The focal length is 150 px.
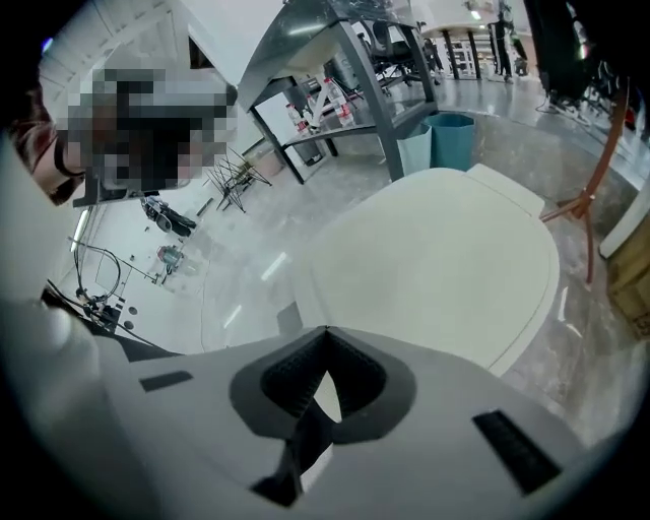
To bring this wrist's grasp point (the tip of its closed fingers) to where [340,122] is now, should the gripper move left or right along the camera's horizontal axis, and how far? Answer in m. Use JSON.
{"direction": "right", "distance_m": 0.065}

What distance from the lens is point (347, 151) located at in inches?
51.32

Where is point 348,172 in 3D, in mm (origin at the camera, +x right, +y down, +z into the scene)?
(152, -641, 1095)

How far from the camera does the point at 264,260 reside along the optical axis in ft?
3.08

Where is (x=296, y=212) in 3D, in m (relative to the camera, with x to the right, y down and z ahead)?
(-0.240, -0.311, 1.085)

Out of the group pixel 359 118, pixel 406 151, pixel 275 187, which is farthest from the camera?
pixel 275 187

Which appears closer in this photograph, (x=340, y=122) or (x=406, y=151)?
(x=406, y=151)

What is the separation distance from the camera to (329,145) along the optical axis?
1337mm

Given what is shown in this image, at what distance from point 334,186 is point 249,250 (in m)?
0.80

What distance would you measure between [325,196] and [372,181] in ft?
1.08

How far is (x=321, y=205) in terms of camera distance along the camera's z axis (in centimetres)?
98.9

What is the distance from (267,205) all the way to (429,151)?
138.7cm

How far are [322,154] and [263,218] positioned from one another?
3.204 ft

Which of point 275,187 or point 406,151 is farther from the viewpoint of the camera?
point 275,187

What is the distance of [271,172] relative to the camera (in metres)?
2.03

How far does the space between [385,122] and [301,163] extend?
149.9cm

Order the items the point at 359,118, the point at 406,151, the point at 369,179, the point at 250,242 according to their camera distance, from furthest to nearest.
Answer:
1. the point at 250,242
2. the point at 369,179
3. the point at 359,118
4. the point at 406,151

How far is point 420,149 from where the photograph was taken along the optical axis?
47.7 centimetres

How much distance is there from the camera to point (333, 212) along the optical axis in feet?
2.91

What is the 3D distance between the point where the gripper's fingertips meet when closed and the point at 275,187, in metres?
1.84

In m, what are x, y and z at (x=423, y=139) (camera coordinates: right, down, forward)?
(0.350, -0.433, 0.441)

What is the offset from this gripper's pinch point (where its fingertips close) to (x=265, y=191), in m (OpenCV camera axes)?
(-0.770, -0.839, 1.626)

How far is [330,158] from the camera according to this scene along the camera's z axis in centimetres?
141.6

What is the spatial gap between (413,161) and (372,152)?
75.2 centimetres

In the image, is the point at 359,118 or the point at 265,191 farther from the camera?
the point at 265,191

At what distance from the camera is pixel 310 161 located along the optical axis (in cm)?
153.3
